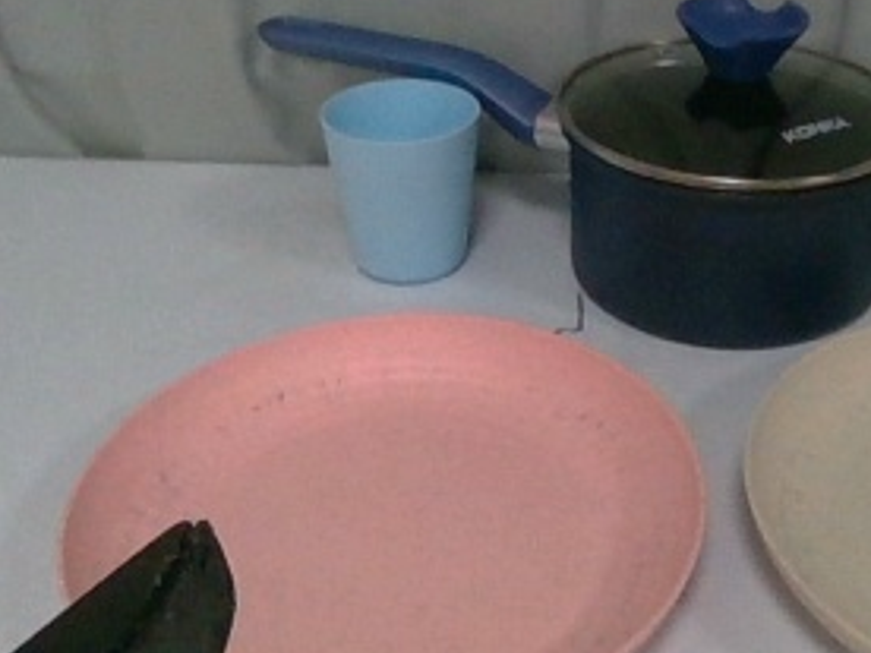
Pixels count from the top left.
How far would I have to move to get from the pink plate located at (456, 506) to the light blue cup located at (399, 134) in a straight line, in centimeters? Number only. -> 22.5
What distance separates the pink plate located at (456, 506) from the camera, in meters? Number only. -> 0.483
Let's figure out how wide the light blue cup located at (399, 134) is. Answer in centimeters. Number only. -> 6.4
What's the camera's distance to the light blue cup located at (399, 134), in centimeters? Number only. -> 63.6
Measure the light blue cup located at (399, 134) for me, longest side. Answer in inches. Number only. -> 4.0
